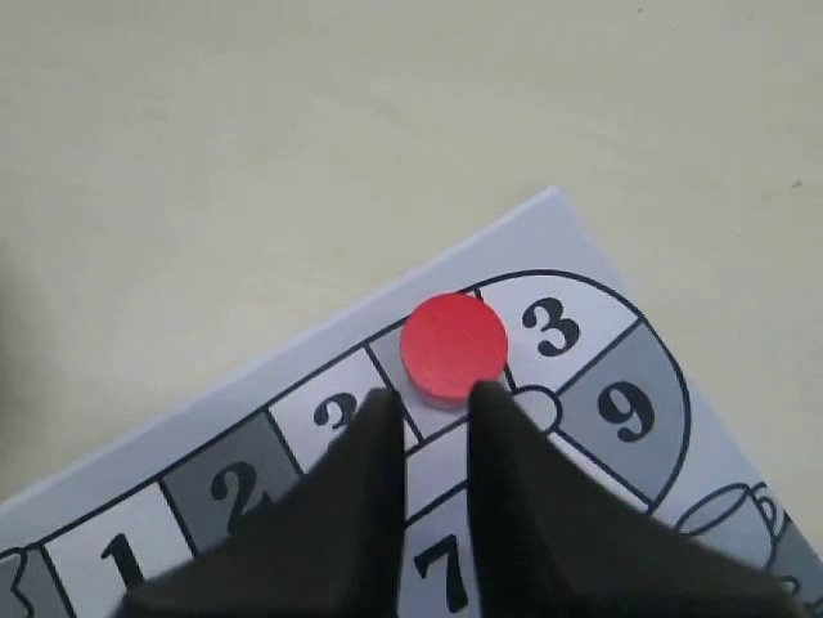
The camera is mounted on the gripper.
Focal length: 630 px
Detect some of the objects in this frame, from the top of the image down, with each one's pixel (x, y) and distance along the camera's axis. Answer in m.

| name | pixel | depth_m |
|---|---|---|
| red round disc | [450, 343] | 0.198 |
| white paper game board | [585, 363] | 0.249 |

